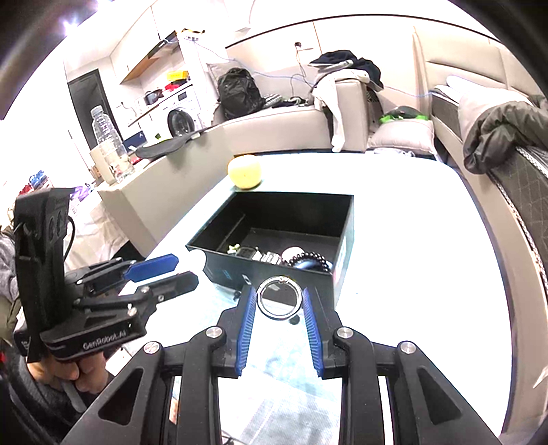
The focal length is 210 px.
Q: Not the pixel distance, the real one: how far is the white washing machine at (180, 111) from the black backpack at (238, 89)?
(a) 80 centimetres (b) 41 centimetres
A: a
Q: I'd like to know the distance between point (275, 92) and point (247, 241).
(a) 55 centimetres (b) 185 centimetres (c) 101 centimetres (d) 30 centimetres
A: b
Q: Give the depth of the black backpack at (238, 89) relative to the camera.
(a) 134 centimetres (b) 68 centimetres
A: a
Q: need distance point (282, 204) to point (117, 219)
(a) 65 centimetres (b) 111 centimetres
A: a
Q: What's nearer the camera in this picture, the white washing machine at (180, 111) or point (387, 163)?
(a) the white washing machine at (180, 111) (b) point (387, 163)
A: b
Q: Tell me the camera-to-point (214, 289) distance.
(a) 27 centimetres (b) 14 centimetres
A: a
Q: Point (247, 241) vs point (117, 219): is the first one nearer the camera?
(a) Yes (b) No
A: a
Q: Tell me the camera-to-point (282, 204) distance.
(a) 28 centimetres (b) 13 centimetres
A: a
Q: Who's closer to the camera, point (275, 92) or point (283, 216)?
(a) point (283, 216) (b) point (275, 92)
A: a
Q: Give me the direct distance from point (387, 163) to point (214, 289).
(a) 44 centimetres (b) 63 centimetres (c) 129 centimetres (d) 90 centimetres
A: a
